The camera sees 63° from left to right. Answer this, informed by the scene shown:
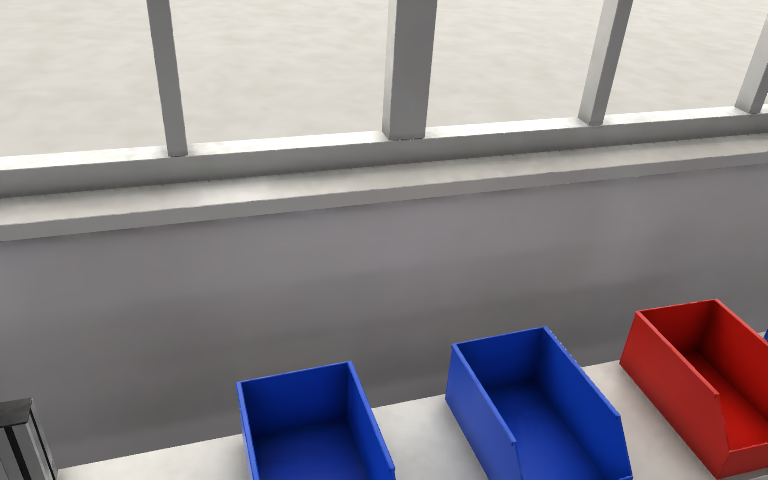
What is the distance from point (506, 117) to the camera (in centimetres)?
581.6

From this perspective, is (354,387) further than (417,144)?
No

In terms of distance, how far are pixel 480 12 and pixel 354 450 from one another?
9.550 meters

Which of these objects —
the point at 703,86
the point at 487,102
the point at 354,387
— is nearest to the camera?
the point at 354,387

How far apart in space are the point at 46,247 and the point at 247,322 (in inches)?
16.23

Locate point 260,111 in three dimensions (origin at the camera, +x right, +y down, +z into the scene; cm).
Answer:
(-109.9, -114.4, 562.5)

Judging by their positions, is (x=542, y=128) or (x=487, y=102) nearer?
(x=542, y=128)

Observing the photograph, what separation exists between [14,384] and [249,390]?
28.09 inches

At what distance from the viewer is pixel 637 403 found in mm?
960

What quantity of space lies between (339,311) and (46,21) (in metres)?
8.119

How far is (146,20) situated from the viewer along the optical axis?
8.105 metres

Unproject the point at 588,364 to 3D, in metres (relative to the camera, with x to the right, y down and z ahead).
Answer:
(0.572, 0.348, 1.769)

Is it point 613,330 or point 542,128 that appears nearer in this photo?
point 542,128

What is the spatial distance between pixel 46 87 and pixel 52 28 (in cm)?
220.1

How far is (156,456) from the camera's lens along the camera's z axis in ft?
2.735

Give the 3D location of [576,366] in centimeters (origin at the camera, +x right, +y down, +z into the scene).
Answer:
(26.3, 17.3, 86.2)

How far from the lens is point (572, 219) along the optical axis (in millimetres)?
1462

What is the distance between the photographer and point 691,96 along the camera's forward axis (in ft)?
21.725

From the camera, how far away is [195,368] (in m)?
1.364

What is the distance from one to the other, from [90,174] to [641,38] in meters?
8.942

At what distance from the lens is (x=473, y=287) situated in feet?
4.864

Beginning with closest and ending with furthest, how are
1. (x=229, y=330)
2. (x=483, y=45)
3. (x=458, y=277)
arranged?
(x=229, y=330) → (x=458, y=277) → (x=483, y=45)

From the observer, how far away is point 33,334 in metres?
1.206
